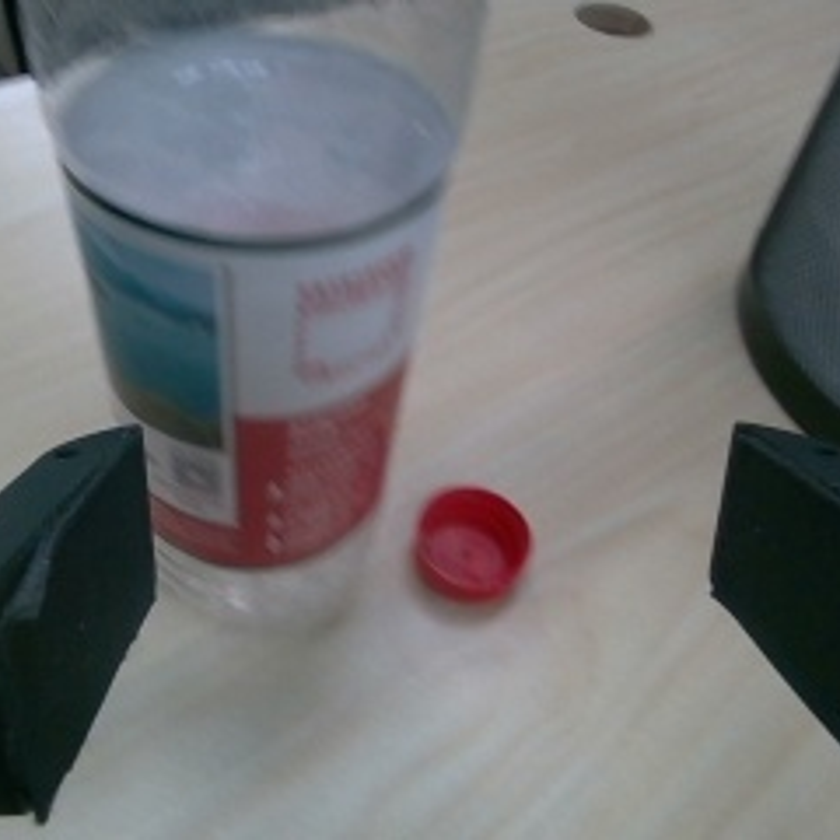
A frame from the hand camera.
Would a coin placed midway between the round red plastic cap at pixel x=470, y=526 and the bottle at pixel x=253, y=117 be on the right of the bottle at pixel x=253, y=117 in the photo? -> yes
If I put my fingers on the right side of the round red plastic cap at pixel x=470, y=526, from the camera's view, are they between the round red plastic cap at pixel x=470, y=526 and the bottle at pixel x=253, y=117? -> no
